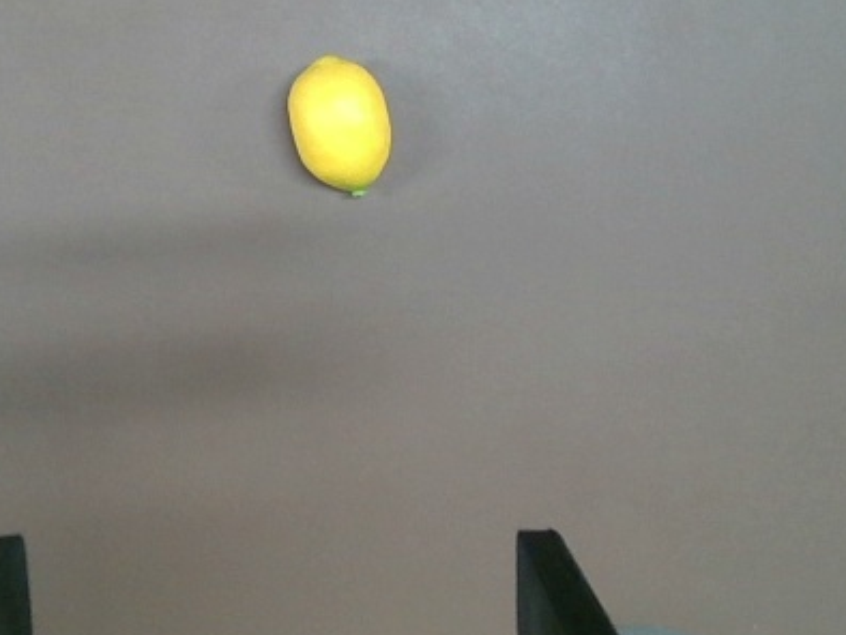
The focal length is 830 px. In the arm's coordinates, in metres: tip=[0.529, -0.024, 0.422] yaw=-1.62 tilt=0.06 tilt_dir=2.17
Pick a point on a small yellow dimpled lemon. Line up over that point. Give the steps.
Small yellow dimpled lemon: at (336, 104)
Where the gripper would land: (335, 237)
Error right in the picture: about 0.003 m
Error up in the picture: about 0.090 m
Picture right, in the arm's axes = (cos(yaw), sin(yaw)) = (cos(-1.62), sin(-1.62)) = (-0.049, -0.999)
Picture up, in the arm's axes = (-sin(yaw), cos(yaw)) = (0.999, -0.049)
Move = error right * picture right + error up * picture up = 0.003 * (-0.049, -0.999) + 0.090 * (0.999, -0.049) = (0.090, -0.007) m
Goal = tip + move = (0.529, -0.024) + (0.090, -0.007) = (0.619, -0.031) m
Length of the move = sqrt(0.090^2 + (-0.007)^2) = 0.090 m
Already lined up (within 0.02 m)? 0.090 >= 0.02, so no
